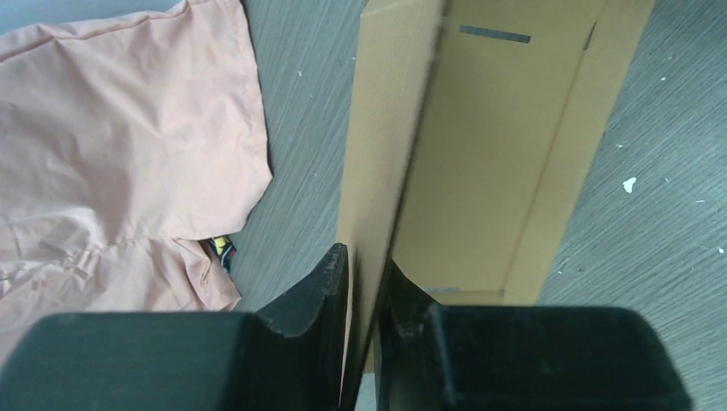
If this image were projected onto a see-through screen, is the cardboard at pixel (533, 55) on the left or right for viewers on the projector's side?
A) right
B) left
A) right
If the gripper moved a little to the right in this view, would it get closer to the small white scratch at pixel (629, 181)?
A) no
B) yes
B) yes
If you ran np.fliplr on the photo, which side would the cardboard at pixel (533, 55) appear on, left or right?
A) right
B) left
B) left
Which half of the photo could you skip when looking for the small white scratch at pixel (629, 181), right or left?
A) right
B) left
B) left
